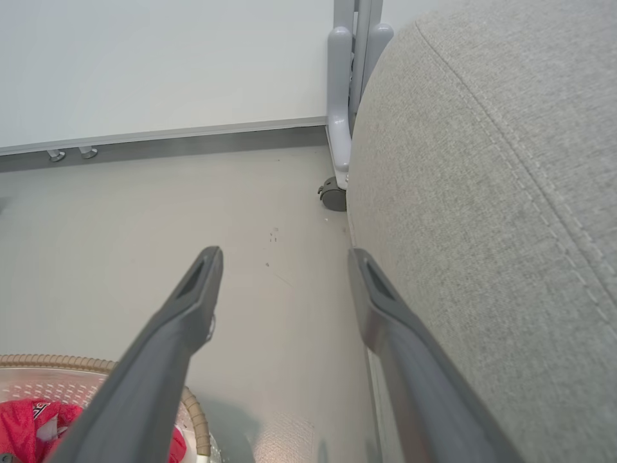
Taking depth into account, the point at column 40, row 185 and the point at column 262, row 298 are sixty-two centimetres apart.
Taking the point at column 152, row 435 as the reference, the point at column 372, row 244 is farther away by twenty-two centimetres.
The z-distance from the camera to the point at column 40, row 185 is sixty-six centimetres.
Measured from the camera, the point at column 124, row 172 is sixty-seven centimetres away.
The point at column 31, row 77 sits fifty-three centimetres from the camera.
